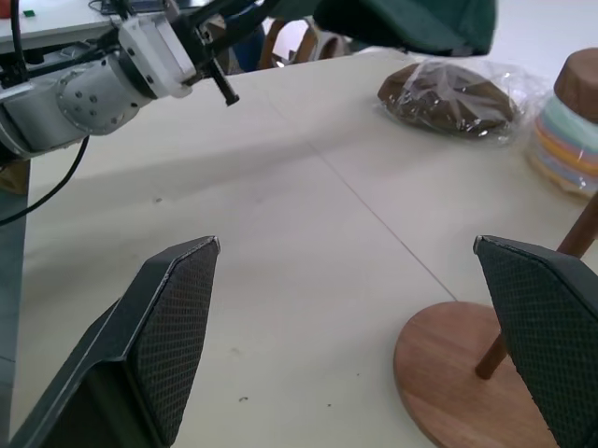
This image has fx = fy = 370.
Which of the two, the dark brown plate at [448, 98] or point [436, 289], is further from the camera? That would be the dark brown plate at [448, 98].
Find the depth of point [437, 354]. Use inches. The depth is 12.6in.
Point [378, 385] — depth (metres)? It's about 0.310m away.
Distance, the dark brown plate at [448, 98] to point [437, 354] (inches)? About 17.0in apart.
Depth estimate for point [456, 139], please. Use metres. Estimated at 0.624m.
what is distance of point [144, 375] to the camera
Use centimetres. Approximately 6.0cm.
